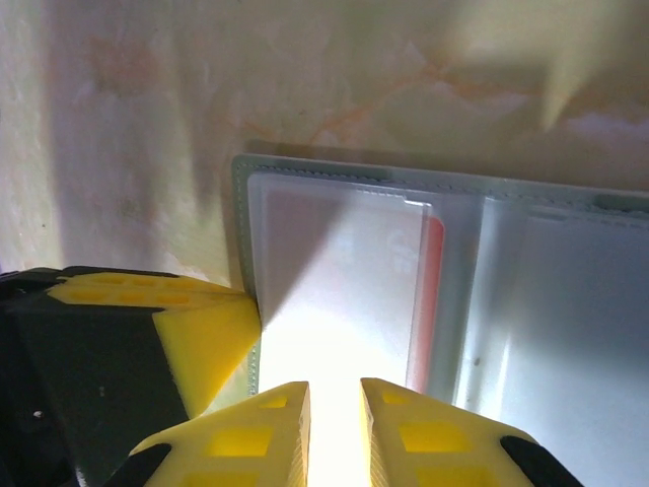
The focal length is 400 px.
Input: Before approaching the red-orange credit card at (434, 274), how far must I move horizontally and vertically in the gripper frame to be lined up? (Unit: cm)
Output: 2.2 cm right, then 2.9 cm up
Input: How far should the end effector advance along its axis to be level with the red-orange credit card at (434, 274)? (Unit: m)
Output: approximately 0.009 m
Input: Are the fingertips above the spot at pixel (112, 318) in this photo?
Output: no
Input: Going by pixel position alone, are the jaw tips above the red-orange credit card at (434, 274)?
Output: no
